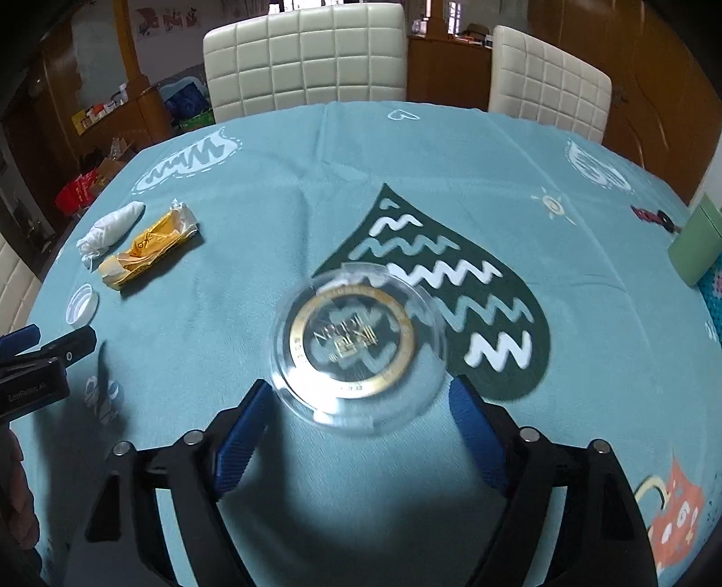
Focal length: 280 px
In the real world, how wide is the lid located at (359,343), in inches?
3.5 inches
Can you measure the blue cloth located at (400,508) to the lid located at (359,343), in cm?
8.1 centimeters
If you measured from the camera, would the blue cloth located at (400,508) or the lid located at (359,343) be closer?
The blue cloth
